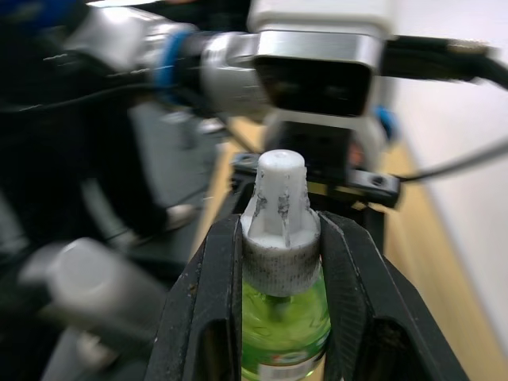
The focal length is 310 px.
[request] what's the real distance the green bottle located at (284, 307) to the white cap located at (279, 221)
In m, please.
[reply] 0.033 meters
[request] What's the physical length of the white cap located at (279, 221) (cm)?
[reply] 4.5 centimeters
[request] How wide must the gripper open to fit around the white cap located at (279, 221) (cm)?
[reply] 2.3 centimeters
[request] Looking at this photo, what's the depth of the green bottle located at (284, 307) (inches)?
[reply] 4.0 inches
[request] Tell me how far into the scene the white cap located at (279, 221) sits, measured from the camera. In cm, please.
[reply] 8.8 centimeters
